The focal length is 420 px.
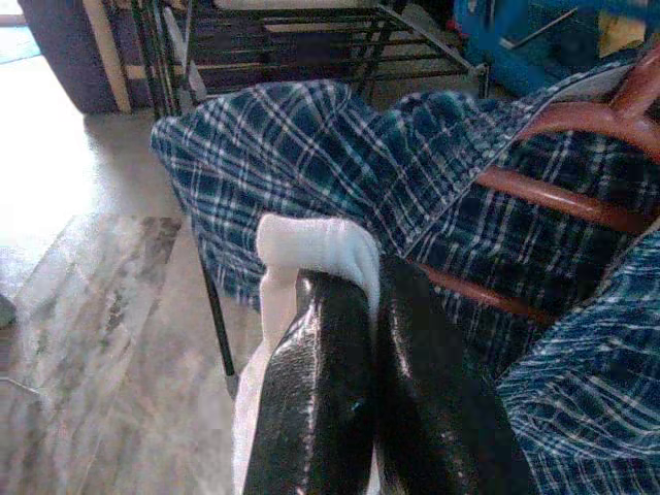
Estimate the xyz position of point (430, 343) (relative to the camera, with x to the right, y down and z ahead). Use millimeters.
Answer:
(14, 14, 62)

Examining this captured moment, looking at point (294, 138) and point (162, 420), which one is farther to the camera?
point (162, 420)

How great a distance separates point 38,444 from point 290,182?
80.7 centimetres

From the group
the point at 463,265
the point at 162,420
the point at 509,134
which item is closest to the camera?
the point at 509,134

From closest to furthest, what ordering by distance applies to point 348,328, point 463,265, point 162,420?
1. point 348,328
2. point 463,265
3. point 162,420

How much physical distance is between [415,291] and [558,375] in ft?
0.52

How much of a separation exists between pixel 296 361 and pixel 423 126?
13.0cm

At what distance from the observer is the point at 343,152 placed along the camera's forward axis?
168mm

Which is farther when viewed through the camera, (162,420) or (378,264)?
(162,420)

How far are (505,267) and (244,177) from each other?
0.448ft

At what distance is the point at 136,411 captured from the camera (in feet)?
2.46

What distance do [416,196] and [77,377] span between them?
2.776 feet

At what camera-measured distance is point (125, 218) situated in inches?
41.55

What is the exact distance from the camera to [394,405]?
60 mm

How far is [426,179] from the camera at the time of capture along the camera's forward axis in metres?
0.17

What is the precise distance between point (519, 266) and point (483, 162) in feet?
0.26

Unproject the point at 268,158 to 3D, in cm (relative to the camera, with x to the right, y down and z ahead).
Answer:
(-2.7, -3.7, 17.5)

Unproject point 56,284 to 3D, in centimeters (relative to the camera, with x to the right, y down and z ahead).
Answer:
(-60.9, 8.3, 91.7)

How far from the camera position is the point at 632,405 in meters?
0.19

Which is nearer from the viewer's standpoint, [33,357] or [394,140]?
[394,140]

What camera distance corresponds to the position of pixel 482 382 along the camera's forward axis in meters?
0.06

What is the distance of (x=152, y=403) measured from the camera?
29.88 inches

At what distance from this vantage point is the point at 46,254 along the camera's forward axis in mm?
971
